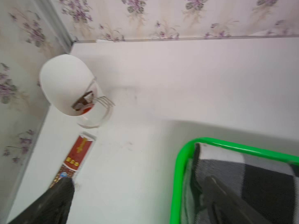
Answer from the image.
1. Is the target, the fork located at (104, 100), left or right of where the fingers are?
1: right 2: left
2
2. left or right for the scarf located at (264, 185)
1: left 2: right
2
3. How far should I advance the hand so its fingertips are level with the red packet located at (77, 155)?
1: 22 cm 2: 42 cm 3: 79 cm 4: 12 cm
1
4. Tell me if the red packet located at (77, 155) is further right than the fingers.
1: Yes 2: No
2
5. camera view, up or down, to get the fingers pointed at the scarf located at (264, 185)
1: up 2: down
2
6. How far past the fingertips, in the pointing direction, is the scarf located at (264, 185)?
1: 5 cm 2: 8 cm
2
